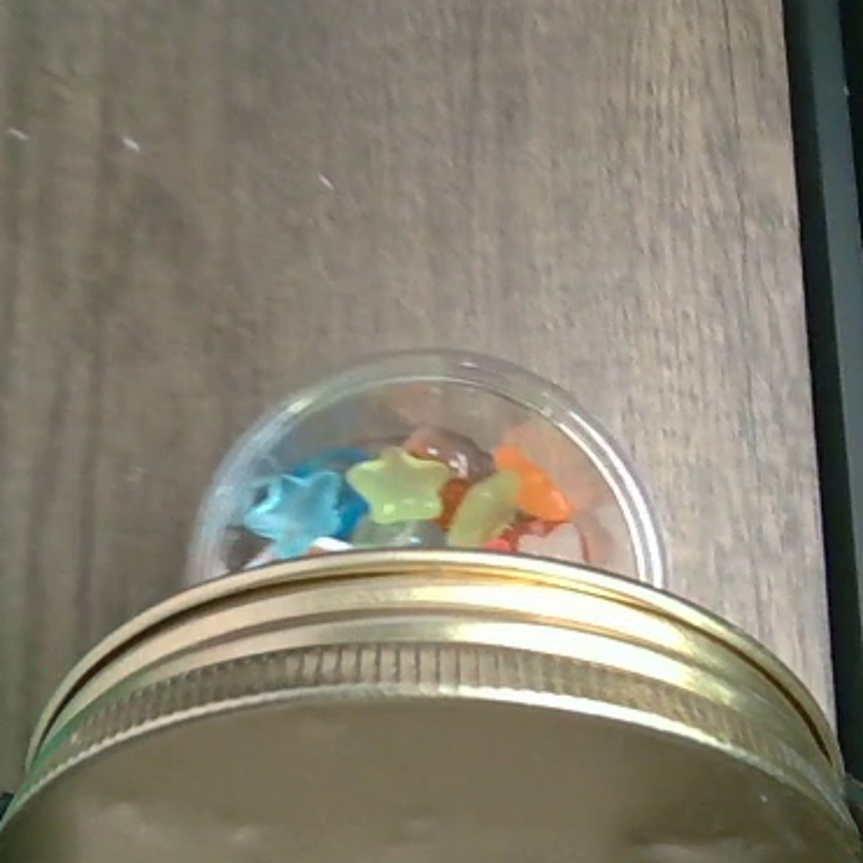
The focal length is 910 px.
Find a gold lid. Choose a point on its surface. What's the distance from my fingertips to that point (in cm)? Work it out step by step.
Where the fingertips would meet: pixel (426, 844), depth ≈ 9.5 cm
Gold lid: pixel (424, 808), depth ≈ 6.8 cm
Ahead = object depth − fingertip depth = 6.8 − 9.5 = -2.7 cm
Right of the fingertips ≈ 0.0 cm
Down from the fingertips ≈ -1.3 cm
Total distance = √(ahead² + right² + down²) = √((-2.7)² + 0.0² + (-1.3)²) = 3.0 cm
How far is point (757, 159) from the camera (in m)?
0.237
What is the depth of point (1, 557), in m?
0.210
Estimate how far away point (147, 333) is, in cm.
21.9
